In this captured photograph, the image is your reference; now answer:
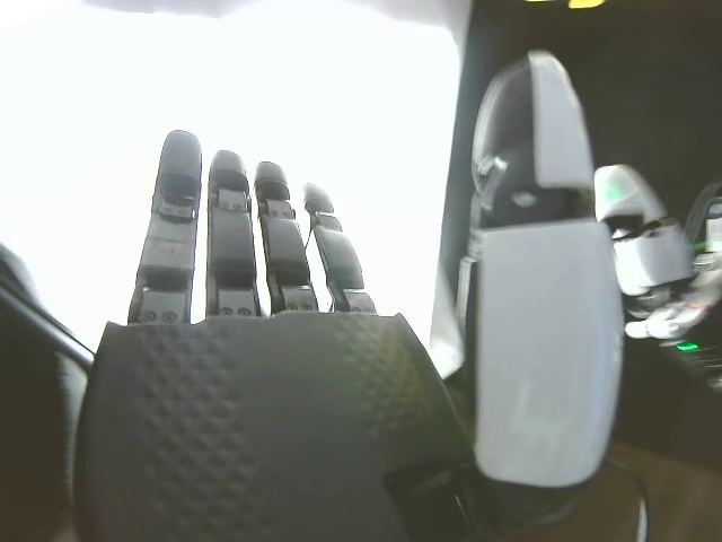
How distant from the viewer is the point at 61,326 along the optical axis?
36.2 cm

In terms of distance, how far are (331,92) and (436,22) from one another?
17.1 cm

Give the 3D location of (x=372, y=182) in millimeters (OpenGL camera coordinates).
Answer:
(11, 127, -462)

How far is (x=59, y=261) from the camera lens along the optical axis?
34.0cm

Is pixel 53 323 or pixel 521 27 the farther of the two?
pixel 521 27

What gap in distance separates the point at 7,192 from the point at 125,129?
117 mm

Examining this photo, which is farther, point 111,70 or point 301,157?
point 301,157

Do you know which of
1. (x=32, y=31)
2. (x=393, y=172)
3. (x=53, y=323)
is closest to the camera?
(x=32, y=31)

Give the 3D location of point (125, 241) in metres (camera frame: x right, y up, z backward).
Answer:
(-0.245, 0.041, -0.360)

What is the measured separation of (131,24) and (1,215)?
0.21 m

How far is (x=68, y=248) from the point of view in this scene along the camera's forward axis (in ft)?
1.11

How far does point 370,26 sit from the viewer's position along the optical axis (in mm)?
407

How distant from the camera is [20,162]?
0.987 ft

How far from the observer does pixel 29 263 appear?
33.2 cm

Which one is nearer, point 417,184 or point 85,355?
point 85,355

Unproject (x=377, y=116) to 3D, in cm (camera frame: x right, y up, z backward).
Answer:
(1.6, 20.2, -43.8)

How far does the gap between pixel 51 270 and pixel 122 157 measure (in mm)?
133

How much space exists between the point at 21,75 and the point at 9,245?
152mm

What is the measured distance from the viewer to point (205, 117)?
0.36 metres

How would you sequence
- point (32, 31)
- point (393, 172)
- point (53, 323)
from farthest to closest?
point (393, 172) > point (53, 323) > point (32, 31)

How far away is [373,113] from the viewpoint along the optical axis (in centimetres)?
43.4

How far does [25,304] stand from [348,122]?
39.8 cm

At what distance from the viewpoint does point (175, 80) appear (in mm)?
335
